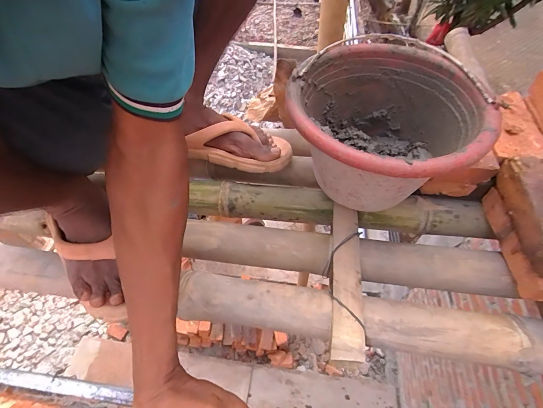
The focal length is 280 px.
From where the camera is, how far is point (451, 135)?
1.229ft

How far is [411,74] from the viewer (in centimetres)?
41.5

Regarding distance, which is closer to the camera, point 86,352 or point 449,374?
point 449,374

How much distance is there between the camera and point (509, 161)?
376mm

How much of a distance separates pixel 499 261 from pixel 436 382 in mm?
1552

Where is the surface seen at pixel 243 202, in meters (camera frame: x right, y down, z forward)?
(-0.045, -0.004, 0.470)

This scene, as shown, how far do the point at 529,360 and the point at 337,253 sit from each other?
0.792 feet

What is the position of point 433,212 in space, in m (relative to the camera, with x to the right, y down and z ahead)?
(0.252, 0.012, 0.433)

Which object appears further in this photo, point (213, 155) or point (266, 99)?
point (266, 99)

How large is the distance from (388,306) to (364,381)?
211.5cm

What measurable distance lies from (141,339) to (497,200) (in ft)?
1.574

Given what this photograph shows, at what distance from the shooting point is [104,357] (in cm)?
211.4

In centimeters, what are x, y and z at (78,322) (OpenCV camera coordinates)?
(-147.6, 90.7, 226.8)

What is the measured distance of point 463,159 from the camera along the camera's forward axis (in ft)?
0.910

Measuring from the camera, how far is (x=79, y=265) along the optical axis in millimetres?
378

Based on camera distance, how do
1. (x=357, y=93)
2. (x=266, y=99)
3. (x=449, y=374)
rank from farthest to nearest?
(x=449, y=374), (x=266, y=99), (x=357, y=93)

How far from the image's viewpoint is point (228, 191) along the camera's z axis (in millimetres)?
474

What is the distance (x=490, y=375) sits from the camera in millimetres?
1169

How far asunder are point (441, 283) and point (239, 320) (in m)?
0.279

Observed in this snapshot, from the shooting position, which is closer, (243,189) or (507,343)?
(507,343)

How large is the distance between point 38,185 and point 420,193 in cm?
51.2

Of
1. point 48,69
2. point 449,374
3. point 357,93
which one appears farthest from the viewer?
point 449,374

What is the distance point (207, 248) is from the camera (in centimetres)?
43.9
